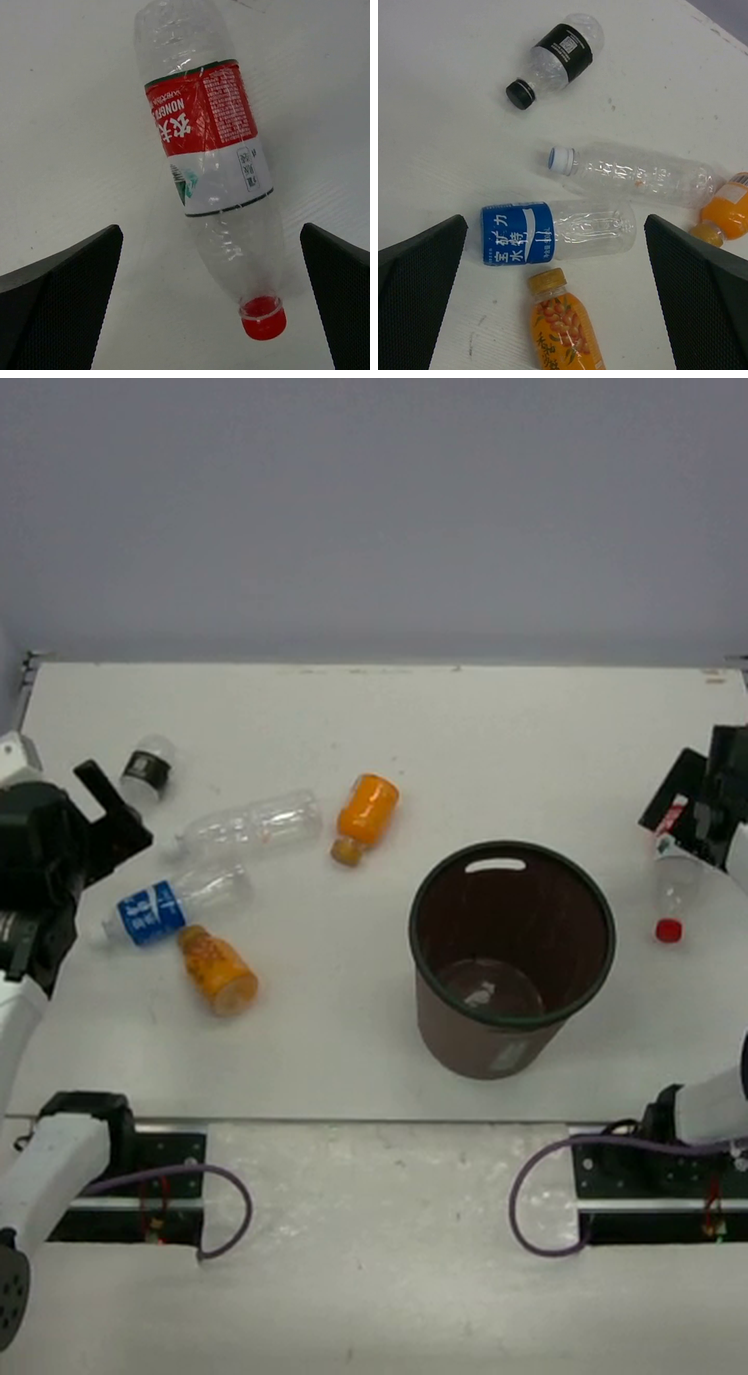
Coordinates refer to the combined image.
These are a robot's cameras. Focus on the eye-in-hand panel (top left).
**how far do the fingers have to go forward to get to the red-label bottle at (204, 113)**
Approximately 6.2 centimeters.

